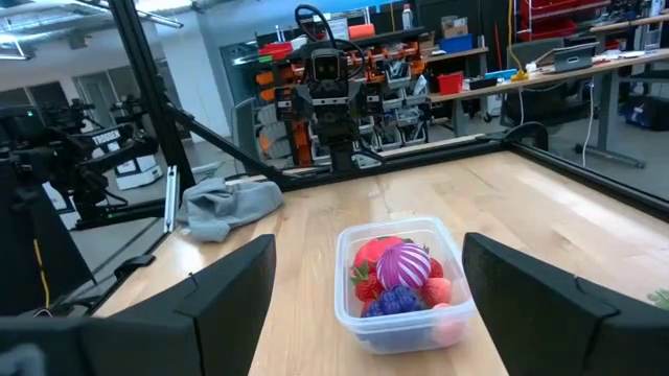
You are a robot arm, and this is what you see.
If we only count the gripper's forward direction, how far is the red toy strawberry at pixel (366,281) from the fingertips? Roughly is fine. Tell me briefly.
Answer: The red toy strawberry at pixel (366,281): 0.20 m.
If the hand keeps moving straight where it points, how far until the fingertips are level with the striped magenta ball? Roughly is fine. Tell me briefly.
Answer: Looks like 0.18 m.
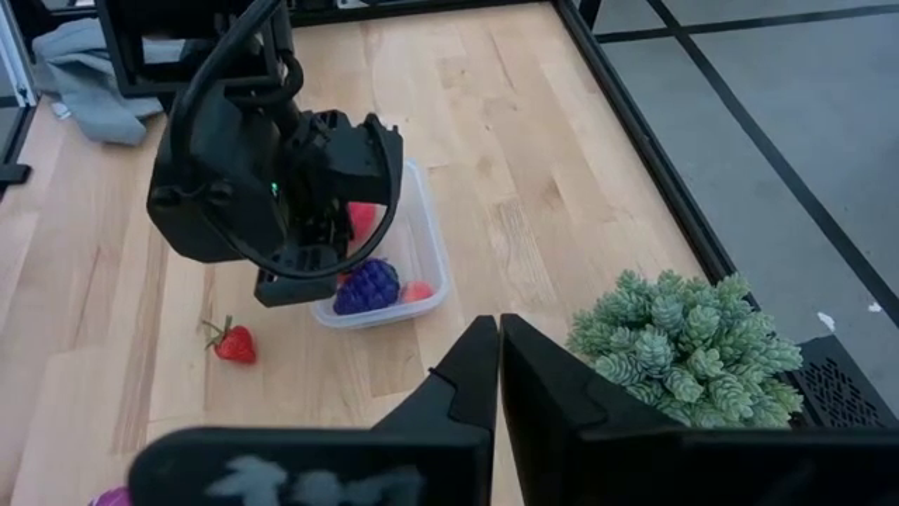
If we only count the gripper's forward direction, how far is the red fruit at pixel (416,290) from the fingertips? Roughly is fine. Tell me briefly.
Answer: The red fruit at pixel (416,290): 0.28 m.
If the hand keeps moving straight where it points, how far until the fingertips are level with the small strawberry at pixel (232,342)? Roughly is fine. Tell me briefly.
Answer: Looks like 0.24 m.
